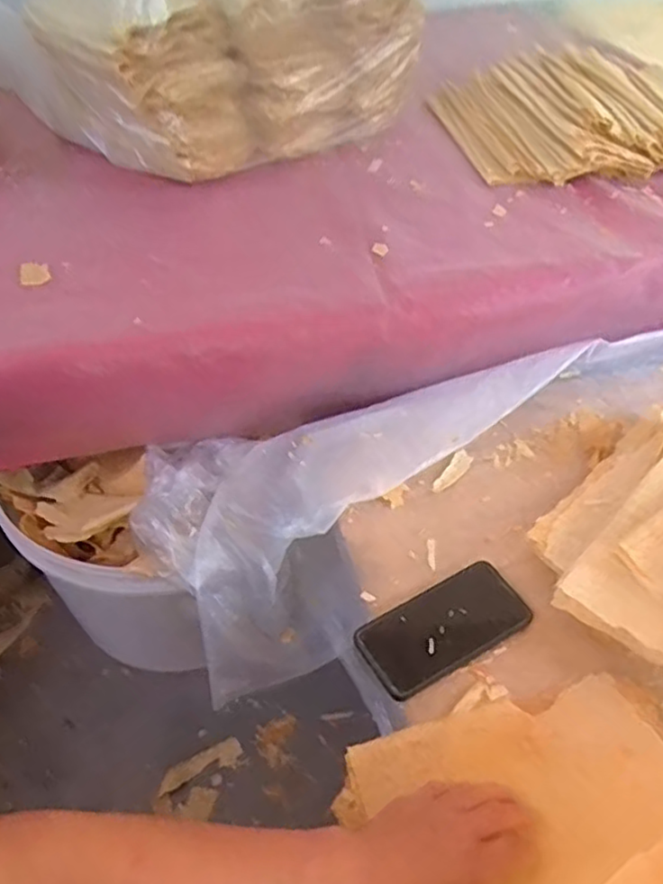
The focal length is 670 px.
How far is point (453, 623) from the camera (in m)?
0.639
